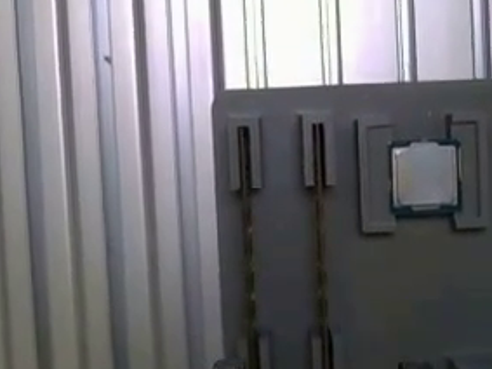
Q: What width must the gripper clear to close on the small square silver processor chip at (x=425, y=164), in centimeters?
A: 3.3 cm
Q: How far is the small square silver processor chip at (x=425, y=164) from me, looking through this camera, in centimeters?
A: 34.2 cm
